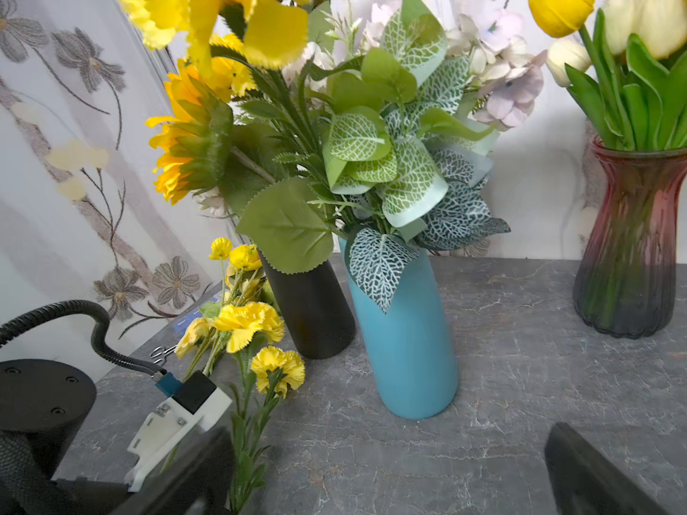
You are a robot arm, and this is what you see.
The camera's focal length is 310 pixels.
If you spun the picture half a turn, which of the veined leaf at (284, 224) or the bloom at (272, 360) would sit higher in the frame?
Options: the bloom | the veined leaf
the bloom
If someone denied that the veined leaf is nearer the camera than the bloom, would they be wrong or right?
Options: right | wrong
wrong
